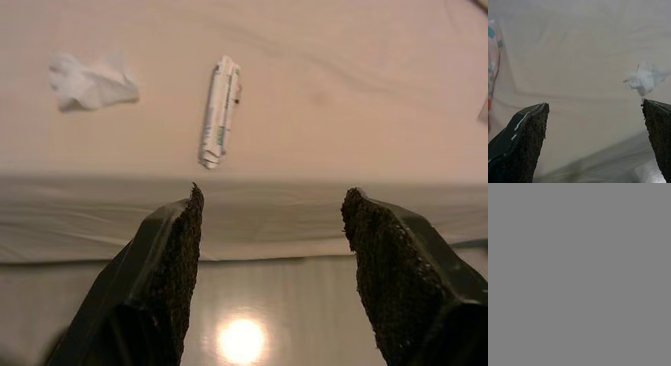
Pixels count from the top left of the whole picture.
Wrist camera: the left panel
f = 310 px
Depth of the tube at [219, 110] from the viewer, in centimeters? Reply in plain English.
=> The z-distance from the camera to the tube at [219, 110] is 35.8 centimeters.
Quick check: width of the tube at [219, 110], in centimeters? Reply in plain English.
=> Width-wise, the tube at [219, 110] comes in at 3.1 centimeters.
